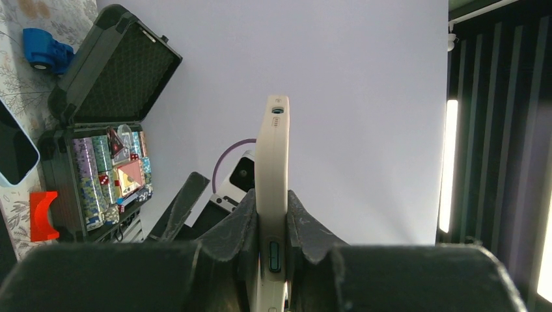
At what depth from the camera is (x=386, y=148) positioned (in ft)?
2.780

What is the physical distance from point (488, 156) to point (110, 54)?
249.1 centimetres

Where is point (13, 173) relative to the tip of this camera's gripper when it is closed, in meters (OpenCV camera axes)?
(-0.372, 0.002, 0.243)

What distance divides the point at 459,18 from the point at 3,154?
106.97 inches

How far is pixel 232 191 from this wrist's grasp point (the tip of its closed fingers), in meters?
0.182

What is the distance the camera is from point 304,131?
0.821 metres

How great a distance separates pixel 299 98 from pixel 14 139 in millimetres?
617

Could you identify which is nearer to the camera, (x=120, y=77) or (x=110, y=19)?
(x=110, y=19)

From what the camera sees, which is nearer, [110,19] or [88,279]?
[88,279]

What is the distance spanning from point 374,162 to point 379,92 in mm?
207

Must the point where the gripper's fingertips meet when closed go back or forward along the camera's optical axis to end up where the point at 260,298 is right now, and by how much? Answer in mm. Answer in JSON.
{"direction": "back", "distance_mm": 38}

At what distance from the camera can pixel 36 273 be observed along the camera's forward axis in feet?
0.105

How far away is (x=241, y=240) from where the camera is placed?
0.262ft

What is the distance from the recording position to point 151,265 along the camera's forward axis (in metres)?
0.032

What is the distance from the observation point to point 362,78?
2.637ft

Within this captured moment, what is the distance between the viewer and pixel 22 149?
41.1cm

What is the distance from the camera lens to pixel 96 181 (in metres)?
0.499

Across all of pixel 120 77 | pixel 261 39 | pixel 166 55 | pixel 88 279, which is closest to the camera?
pixel 88 279

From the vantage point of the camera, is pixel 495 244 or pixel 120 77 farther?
pixel 495 244

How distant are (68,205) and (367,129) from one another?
0.739m

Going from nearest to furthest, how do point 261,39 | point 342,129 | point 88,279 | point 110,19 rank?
point 88,279 < point 110,19 < point 261,39 < point 342,129

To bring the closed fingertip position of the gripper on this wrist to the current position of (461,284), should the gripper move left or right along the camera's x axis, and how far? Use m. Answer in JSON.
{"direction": "right", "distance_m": 0.023}

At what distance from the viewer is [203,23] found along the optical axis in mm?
748

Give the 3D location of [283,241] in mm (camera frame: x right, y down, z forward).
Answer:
(2, 31, 106)

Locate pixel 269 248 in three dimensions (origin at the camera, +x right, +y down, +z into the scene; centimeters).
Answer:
(-0.3, 3.4, 10.7)

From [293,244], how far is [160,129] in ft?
2.611

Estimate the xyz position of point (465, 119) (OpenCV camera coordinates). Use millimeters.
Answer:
(1556, -329, 2290)
